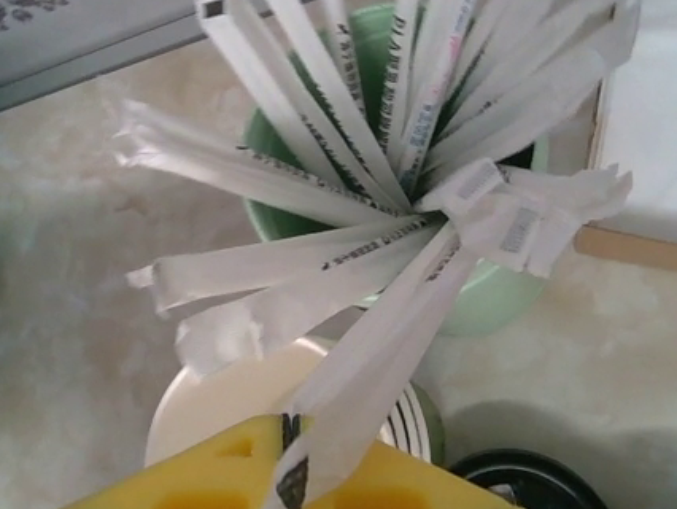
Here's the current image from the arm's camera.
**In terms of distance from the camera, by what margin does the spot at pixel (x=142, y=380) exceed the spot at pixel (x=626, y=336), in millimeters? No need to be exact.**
83 mm.

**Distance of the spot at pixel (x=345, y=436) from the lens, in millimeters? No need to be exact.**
80 mm.

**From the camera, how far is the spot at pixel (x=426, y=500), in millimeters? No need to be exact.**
72 mm.

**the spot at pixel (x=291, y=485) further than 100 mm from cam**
No.

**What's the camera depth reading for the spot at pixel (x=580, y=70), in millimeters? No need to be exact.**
146 mm.

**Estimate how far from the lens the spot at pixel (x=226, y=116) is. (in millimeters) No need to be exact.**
418 mm.

